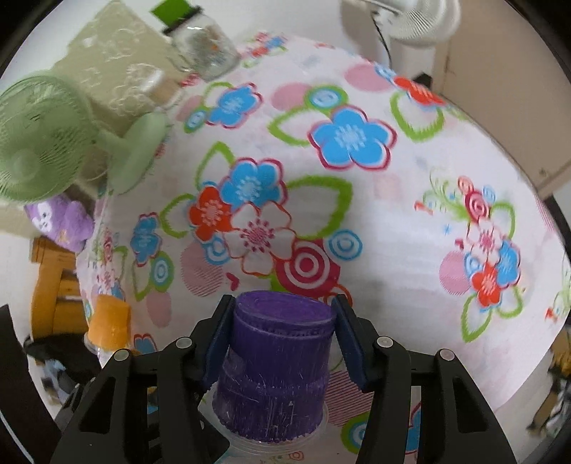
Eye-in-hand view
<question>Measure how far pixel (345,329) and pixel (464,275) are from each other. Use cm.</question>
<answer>I get 12.9 centimetres.</answer>
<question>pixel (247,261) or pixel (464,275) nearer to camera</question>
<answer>Pixel (464,275), by the look of it.</answer>
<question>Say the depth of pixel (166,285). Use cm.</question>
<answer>I'd estimate 23.7 centimetres.</answer>
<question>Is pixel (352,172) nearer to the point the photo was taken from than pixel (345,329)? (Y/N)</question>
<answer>N</answer>
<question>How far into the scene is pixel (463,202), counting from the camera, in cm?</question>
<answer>About 14.2 centimetres.</answer>
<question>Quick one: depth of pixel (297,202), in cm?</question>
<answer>The camera is 19.5 centimetres from pixel (297,202).</answer>
